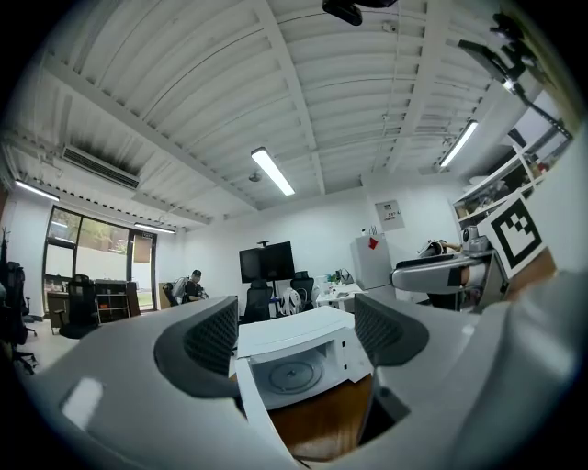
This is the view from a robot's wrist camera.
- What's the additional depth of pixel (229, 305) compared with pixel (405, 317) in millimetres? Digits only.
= 27
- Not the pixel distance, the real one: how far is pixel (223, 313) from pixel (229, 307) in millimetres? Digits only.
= 6
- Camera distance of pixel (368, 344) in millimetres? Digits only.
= 62
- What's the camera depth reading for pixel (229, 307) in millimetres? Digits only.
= 70
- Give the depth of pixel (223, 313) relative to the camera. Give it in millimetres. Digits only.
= 65
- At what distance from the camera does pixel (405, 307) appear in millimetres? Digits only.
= 50
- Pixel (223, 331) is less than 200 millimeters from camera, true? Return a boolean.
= True
